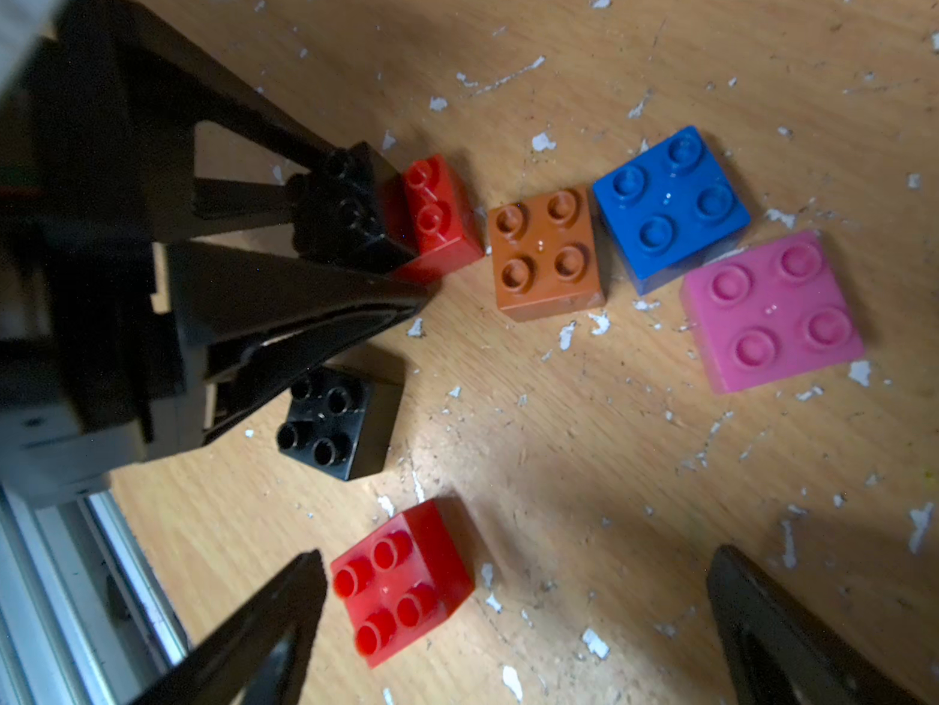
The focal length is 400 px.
**Question:** Say the move that gets the fingers lined up with the orange brick near 545,263.
**Answer:** Right by 1.1 centimeters / up by 5.4 centimeters.

**Question:** Report fingertip-to-blue brick near 673,208 range.
**Answer:** About 9.7 centimeters.

**Question:** How far forward until the jaws are level with the orange brick near 545,263?
**Answer:** About 5.5 centimeters.

